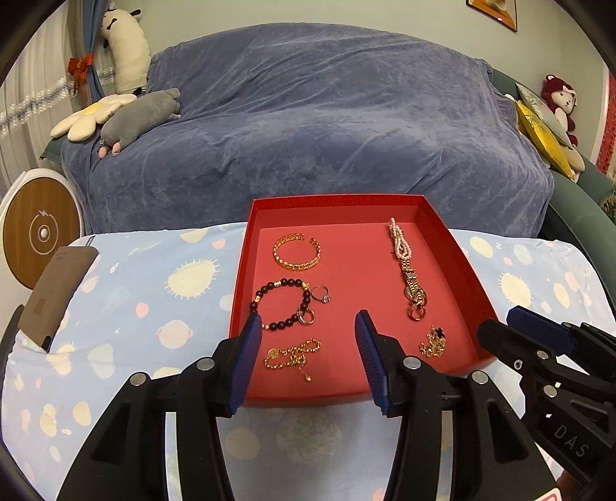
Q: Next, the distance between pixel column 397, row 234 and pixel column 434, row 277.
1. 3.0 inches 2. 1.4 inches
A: 1
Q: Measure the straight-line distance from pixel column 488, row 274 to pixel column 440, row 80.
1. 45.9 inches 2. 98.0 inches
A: 1
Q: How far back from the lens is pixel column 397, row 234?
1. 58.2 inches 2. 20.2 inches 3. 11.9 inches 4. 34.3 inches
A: 3
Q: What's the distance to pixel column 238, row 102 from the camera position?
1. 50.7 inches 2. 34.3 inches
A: 2
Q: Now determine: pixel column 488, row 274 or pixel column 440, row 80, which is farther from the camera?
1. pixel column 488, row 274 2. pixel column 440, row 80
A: 2
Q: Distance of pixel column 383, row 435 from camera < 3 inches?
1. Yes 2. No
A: 2
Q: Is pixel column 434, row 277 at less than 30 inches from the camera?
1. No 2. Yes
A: 2
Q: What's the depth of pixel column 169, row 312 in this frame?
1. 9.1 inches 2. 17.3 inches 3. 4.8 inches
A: 1
